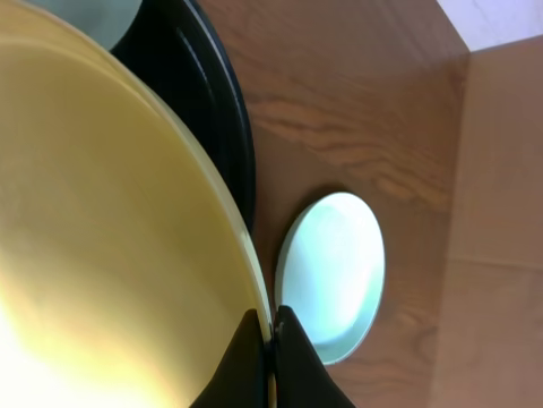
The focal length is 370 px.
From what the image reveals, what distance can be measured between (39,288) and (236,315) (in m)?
0.074

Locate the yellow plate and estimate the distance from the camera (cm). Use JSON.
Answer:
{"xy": [70, 227], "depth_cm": 12.1}

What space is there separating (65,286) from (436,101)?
641 millimetres

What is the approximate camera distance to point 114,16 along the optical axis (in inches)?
9.42

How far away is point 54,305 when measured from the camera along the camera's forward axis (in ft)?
0.414

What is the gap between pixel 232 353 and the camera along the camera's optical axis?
0.071 meters

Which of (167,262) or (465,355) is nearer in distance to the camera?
(167,262)

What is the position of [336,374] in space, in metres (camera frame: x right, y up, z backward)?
(0.078, -0.205, -0.443)

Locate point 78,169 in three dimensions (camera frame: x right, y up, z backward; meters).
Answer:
(-0.063, 0.011, -0.117)

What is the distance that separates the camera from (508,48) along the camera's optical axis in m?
0.689

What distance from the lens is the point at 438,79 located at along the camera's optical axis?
0.629m

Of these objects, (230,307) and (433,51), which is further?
(433,51)

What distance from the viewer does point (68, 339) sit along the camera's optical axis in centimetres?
12.6

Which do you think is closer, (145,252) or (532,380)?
(145,252)

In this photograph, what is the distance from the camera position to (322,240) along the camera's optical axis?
0.414m

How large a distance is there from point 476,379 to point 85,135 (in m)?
0.690

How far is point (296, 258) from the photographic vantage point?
1.259ft

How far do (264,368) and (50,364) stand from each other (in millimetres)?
103
